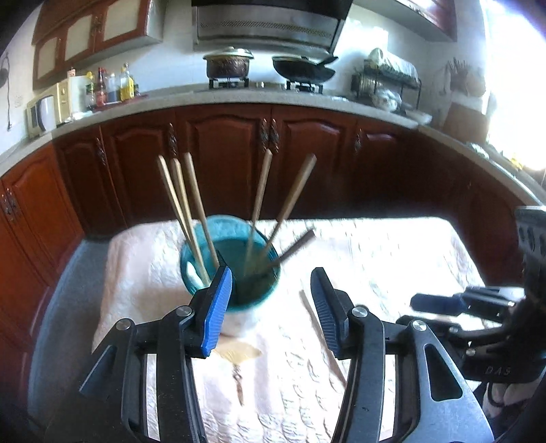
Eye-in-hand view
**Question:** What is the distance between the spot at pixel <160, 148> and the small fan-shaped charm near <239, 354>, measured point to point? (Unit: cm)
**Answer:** 87.2 cm

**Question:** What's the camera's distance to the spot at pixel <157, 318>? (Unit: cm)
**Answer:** 27.7 cm

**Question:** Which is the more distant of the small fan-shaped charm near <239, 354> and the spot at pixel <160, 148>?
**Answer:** the spot at pixel <160, 148>

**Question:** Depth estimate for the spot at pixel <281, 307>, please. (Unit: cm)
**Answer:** 32.8 cm

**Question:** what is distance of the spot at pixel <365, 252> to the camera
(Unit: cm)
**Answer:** 40.8 cm

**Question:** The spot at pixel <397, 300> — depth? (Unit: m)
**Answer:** 0.332 m

